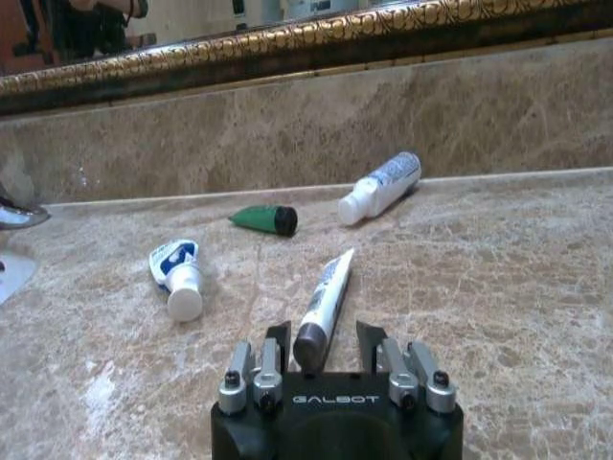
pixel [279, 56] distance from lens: 0.445 m
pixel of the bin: not in this picture
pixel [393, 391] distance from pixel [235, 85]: 0.438 m
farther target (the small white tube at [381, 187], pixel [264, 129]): pixel [264, 129]
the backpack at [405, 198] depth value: no backpack visible
